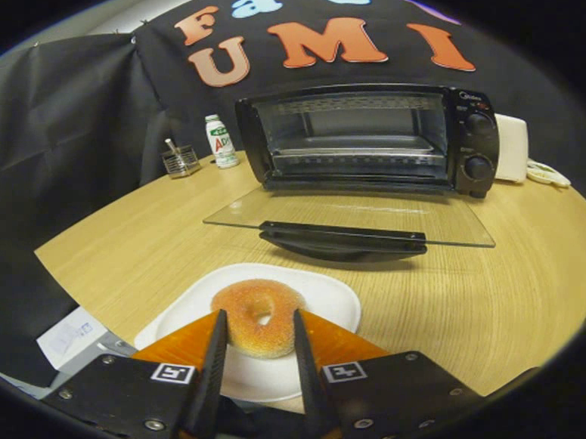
<question>In this picture, how far from the camera is the black door handle at [342, 238]? Give it in cm.</question>
<answer>21.3 cm</answer>
<question>Work out how far the small white bottle at [222, 143] is from the camera's viewpoint. Give it in cm.</question>
<answer>68.9 cm</answer>
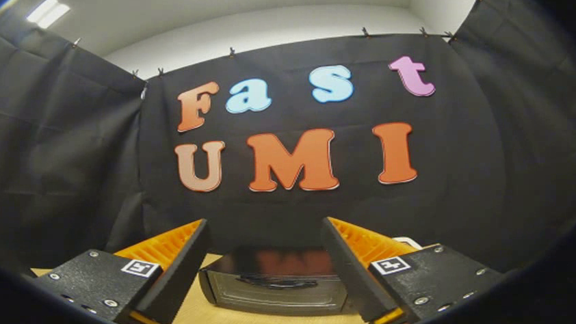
<question>In this picture, how far from the camera is the surface at [356, 102]? Give it in cm.</question>
<answer>94.7 cm</answer>
<question>Work out how far the surface at [150, 192] is from the camera's viewpoint. Give it in cm.</question>
<answer>117.5 cm</answer>
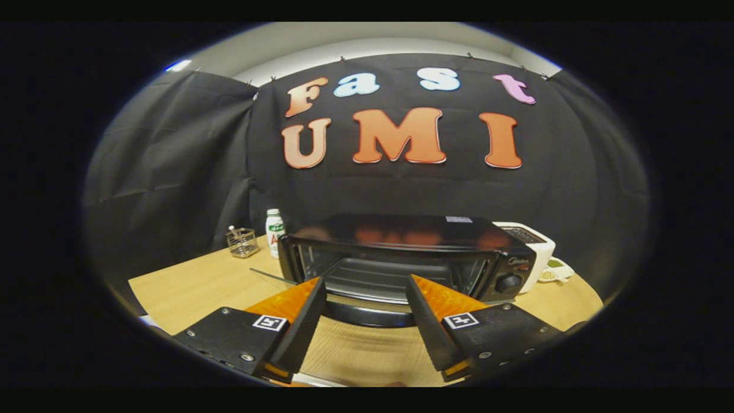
<question>In this picture, how far from the camera is the surface at [423, 116]? Give it in cm.</question>
<answer>72.6 cm</answer>
<question>Work out how far the white bottle at [274, 231] is from the camera's viewpoint. Give it in cm.</question>
<answer>59.1 cm</answer>
